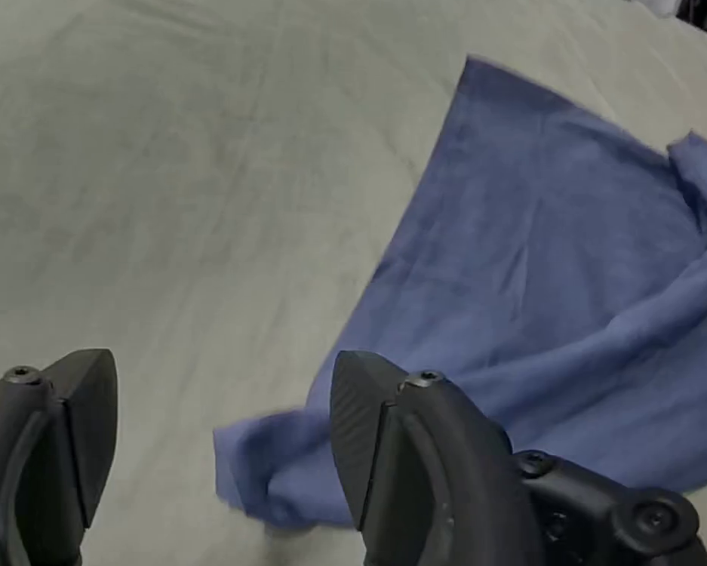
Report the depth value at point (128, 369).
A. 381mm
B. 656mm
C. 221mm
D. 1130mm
C. 221mm
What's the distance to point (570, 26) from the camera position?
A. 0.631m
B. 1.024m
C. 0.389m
A. 0.631m
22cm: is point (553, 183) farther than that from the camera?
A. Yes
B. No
A. Yes
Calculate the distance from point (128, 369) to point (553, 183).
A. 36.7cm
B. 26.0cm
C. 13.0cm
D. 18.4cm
A. 36.7cm
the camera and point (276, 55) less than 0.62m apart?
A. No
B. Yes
B. Yes
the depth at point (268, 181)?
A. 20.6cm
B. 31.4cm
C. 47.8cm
B. 31.4cm
